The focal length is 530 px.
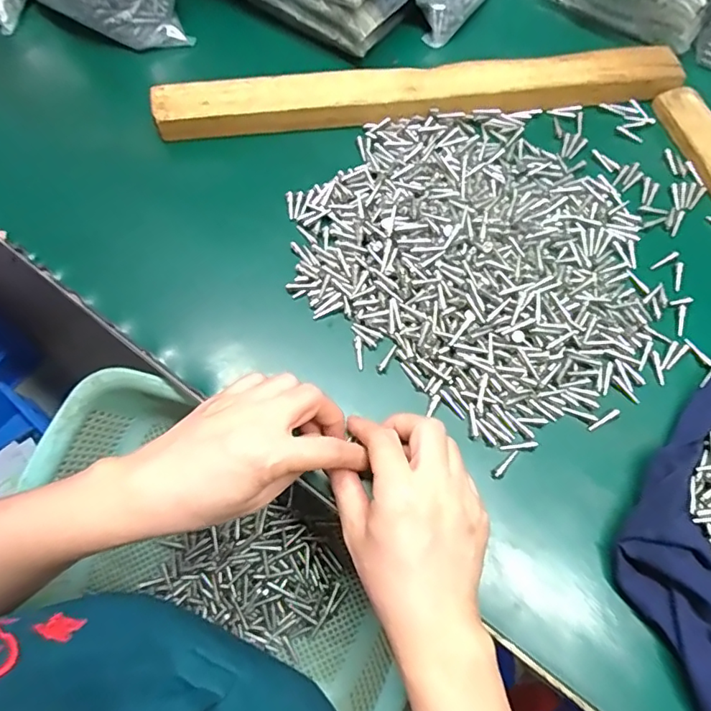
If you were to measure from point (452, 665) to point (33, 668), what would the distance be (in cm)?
19.7

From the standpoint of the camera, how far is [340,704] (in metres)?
0.40

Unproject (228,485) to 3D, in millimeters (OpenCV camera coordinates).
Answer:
(-68, 70, 284)

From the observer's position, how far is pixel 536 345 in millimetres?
370

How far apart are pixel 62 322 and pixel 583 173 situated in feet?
3.36

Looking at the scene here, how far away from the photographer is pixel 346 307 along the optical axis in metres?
0.39

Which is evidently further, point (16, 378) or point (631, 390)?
point (16, 378)

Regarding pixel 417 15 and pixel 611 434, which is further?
pixel 417 15

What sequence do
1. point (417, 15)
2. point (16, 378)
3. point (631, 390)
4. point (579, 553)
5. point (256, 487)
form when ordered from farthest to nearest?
1. point (16, 378)
2. point (417, 15)
3. point (631, 390)
4. point (579, 553)
5. point (256, 487)

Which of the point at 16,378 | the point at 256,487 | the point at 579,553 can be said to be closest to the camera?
the point at 256,487

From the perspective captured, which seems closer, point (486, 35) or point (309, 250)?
point (309, 250)

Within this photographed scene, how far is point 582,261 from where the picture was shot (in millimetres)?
406

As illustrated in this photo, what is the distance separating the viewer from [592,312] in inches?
14.88

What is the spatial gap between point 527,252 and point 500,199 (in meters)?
0.05

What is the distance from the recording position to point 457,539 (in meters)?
0.29

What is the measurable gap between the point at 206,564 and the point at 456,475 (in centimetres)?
23.8

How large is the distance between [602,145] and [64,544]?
0.49m

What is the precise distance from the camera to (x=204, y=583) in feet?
1.39

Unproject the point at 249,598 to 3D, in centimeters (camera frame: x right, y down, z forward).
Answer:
(-8.4, 19.2, 41.5)

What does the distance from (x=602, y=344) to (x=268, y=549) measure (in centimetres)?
30.1

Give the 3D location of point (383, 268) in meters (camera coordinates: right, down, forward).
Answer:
(0.021, -0.065, 0.390)

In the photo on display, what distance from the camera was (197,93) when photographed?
438mm

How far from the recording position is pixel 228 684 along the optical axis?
9.73 inches
